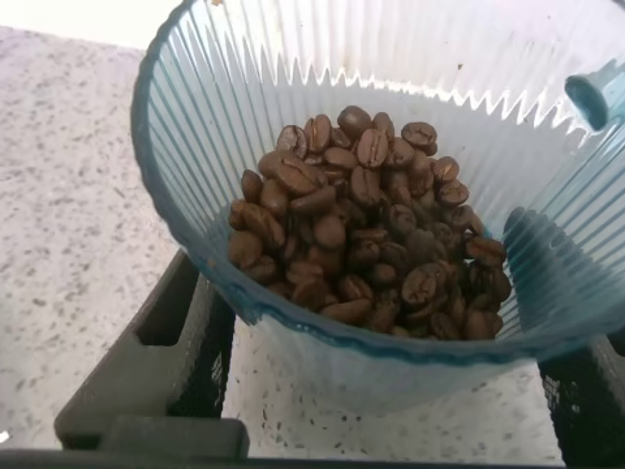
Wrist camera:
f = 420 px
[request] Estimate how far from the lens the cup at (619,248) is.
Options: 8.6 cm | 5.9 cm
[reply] 8.6 cm
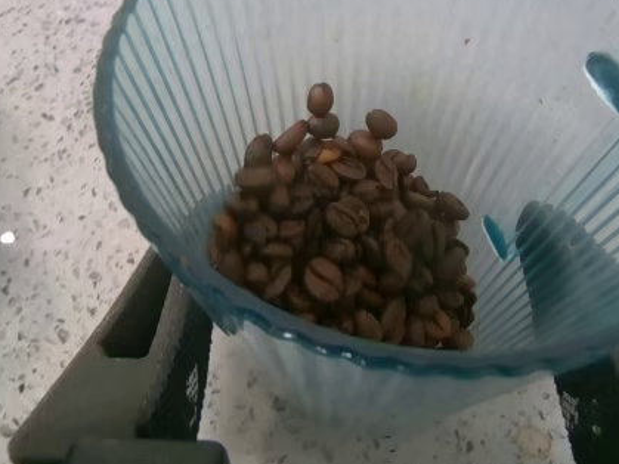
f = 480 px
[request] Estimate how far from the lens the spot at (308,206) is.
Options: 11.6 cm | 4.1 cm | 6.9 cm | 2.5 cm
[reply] 11.6 cm
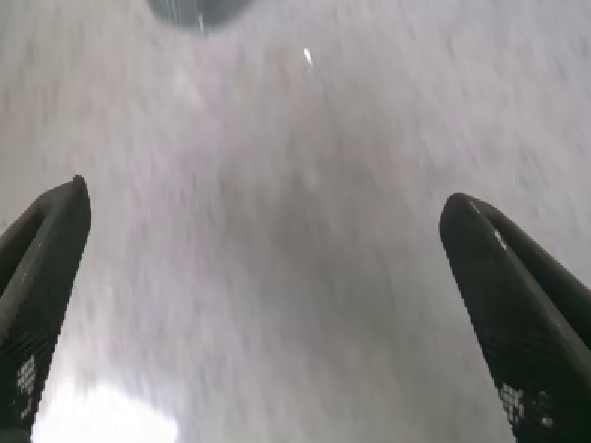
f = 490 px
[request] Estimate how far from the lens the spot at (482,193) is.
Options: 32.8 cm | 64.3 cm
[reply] 32.8 cm
